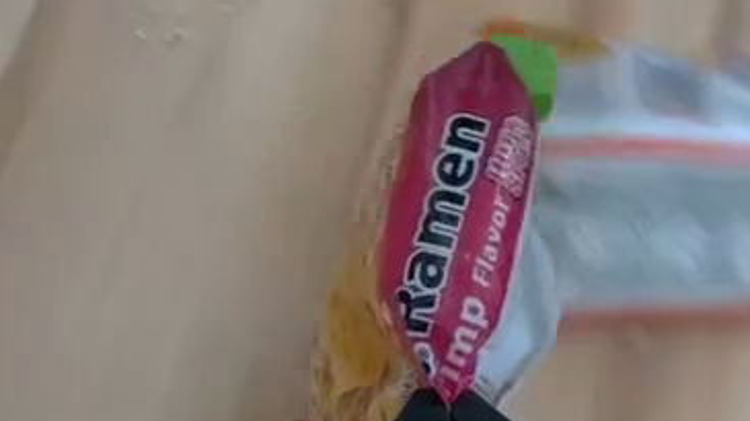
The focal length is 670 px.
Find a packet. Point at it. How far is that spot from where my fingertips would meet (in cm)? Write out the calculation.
Where the fingertips would meet: at (453, 412), depth ~ 10.9 cm
Packet: at (672, 194), depth ~ 24.4 cm
Ahead = object depth - fingertip depth = 24.4 - 10.9 = 13.5 cm
Right of the fingertips ~ 9.4 cm
Down from the fingertips ~ -5.7 cm
Straight-line distance = sqrt(ahead**2 + right**2 + down**2) = sqrt(13.5**2 + 9.4**2 + (-5.7)**2) = 17.4 cm
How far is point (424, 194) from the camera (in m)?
0.118
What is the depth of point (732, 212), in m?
0.250
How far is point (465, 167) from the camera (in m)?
0.120
